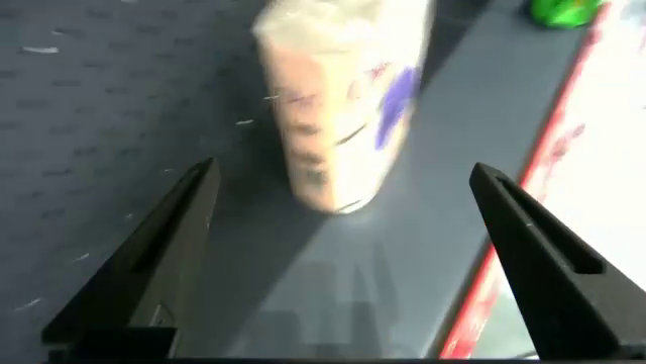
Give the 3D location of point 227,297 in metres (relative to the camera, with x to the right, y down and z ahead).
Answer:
(-0.082, 0.096, 0.290)

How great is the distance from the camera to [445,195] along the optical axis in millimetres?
314

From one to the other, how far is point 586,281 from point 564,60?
0.428 metres

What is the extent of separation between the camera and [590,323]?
0.233 feet

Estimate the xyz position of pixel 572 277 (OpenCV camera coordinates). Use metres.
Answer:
(0.061, 0.021, 0.079)

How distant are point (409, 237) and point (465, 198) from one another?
6.7 centimetres

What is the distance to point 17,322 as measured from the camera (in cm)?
27.9

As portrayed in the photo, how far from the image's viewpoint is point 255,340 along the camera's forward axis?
267 mm

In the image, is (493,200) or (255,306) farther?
(255,306)

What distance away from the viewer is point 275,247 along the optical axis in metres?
0.312

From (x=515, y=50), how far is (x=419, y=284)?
33.4 cm

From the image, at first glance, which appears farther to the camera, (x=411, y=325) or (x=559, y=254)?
(x=411, y=325)

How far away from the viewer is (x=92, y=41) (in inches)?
10.03

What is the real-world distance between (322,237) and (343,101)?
150 millimetres

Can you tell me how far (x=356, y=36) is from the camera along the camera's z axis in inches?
6.58

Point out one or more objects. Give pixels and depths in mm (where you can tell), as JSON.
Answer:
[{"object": "green pack", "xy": [565, 10]}, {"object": "shelf pack", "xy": [343, 101], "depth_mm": 197}]

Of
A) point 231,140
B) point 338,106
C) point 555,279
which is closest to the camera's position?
point 555,279

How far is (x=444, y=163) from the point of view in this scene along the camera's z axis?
1.102 ft
